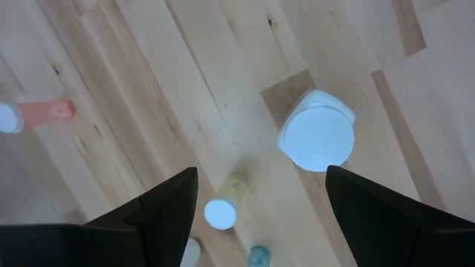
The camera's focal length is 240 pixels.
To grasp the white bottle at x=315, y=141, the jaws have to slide right.
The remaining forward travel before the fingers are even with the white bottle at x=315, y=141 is 3.2cm.
